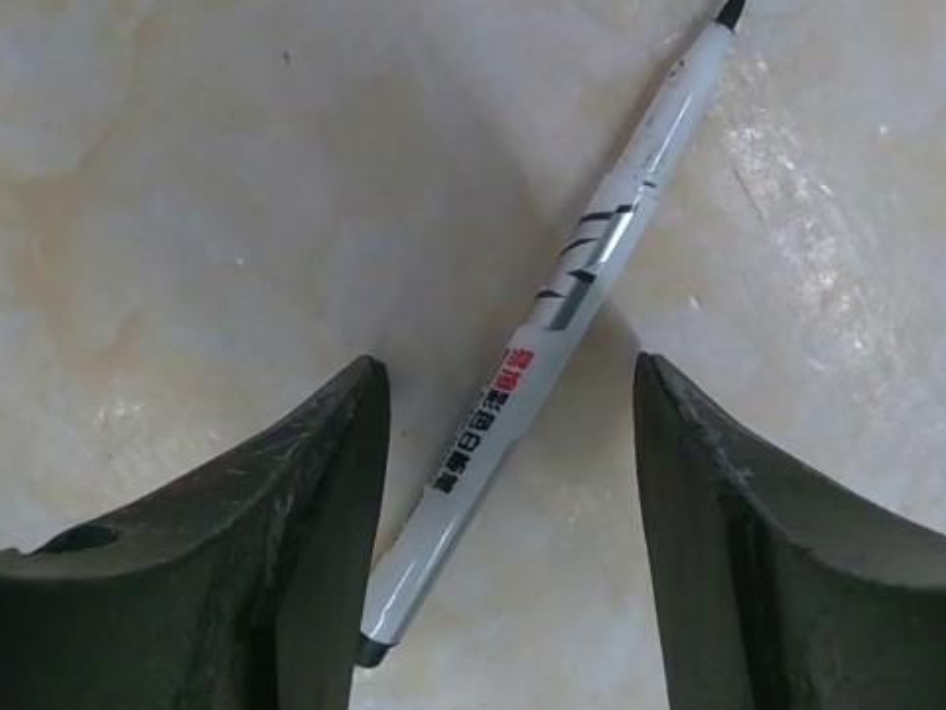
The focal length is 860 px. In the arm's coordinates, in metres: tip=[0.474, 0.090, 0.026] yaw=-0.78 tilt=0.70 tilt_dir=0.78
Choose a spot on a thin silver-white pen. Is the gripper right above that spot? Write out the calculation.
Thin silver-white pen: at (566, 288)
Spot straight below the gripper: (512, 371)
Offset right in the picture ≈ 0.009 m
Offset up in the picture ≈ 0.016 m
Picture right, in the arm's axes = (cos(yaw), sin(yaw)) = (cos(-0.78), sin(-0.78)) = (0.711, -0.703)
Picture up, in the arm's axes = (-sin(yaw), cos(yaw)) = (0.703, 0.711)
Move = offset right · picture right + offset up · picture up = 0.009 · (0.711, -0.703) + 0.016 · (0.703, 0.711) = (0.018, 0.005) m
New position = tip + move = (0.474, 0.090) + (0.018, 0.005) = (0.492, 0.095) m
Distance to move = √(0.018² + 0.005²) = 0.019 m
Lined up (within 0.02 m)? 0.019 < 0.02, so yes
